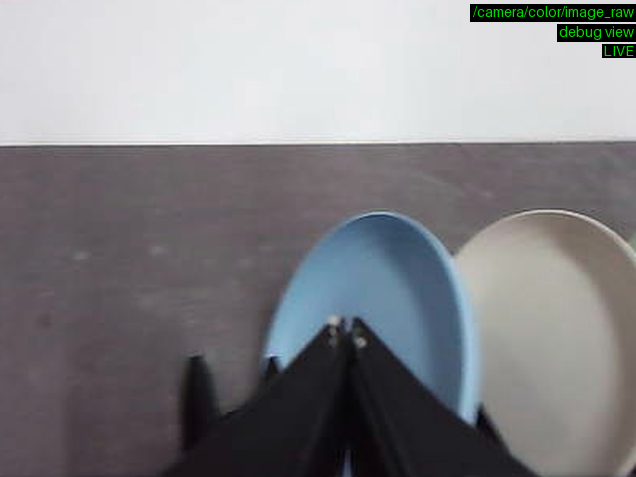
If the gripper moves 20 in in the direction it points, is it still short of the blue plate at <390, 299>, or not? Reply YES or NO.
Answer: NO
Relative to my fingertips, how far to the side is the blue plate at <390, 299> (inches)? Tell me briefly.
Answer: 1.1 in to the right or so.
